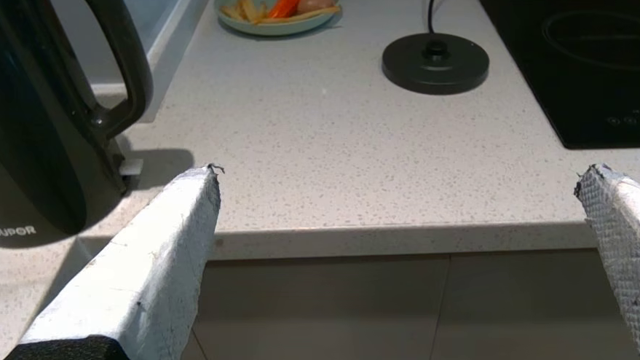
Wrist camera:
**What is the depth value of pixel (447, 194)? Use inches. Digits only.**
18

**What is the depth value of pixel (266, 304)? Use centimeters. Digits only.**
55

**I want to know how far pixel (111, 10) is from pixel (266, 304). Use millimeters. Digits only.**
340

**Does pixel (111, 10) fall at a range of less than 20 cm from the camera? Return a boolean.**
False

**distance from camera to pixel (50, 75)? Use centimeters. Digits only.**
38

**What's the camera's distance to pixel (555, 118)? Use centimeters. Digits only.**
54

